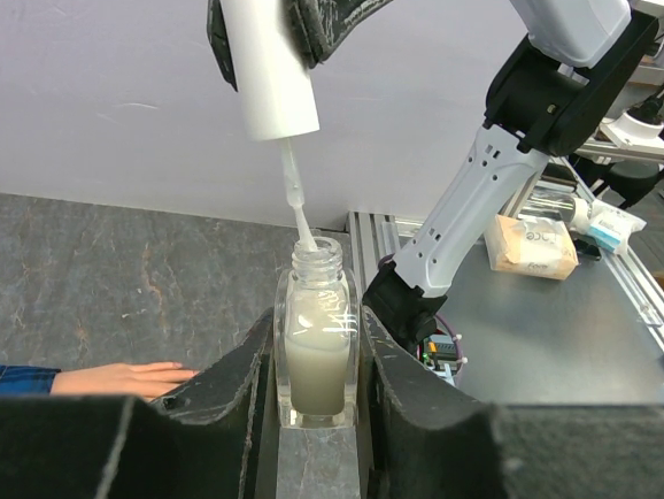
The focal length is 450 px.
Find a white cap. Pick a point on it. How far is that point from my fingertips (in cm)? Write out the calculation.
Where the fingertips would meet: pixel (319, 316), depth ~ 14.9 cm
White cap: pixel (273, 79), depth ~ 9.0 cm
Ahead = object depth - fingertip depth = 9.0 - 14.9 = -5.9 cm
Right of the fingertips ~ -0.9 cm
Down from the fingertips ~ -5.5 cm
Total distance = sqrt(ahead**2 + right**2 + down**2) = sqrt((-5.9)**2 + (-0.9)**2 + (-5.5)**2) = 8.1 cm
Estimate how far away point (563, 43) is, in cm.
35.3
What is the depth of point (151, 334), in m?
0.601
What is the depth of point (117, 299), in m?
0.632
